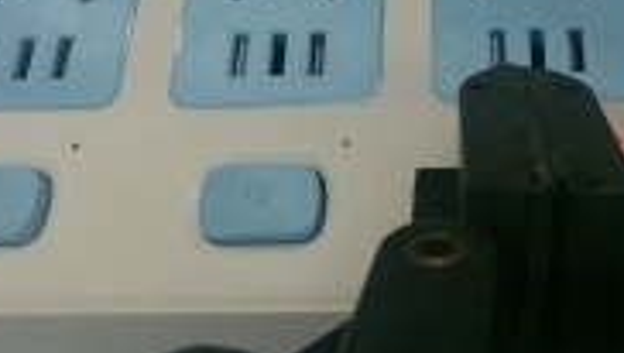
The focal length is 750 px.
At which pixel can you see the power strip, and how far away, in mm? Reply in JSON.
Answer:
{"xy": [248, 104], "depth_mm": 120}

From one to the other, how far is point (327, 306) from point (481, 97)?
39 mm

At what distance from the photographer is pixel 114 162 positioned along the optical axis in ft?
0.398

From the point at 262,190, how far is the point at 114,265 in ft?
0.076

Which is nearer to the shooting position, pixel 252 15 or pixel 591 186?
pixel 591 186

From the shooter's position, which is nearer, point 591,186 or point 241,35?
point 591,186

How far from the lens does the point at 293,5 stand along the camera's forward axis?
124 mm

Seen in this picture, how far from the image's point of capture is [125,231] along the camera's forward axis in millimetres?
118

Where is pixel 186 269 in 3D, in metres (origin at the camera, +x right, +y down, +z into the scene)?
(-0.017, 0.013, 0.114)

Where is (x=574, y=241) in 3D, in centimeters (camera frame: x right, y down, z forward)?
(2.6, 0.7, 7.2)

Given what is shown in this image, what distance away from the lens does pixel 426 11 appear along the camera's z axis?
0.119m

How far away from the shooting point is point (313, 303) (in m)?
0.109

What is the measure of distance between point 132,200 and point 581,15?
7.5cm

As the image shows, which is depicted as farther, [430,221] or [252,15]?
[252,15]

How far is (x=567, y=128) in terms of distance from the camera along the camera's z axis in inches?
3.15

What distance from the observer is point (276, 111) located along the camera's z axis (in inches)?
4.68

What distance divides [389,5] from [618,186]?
6.1cm

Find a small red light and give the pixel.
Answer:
(622, 142)

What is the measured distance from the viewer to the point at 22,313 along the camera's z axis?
11.8 centimetres
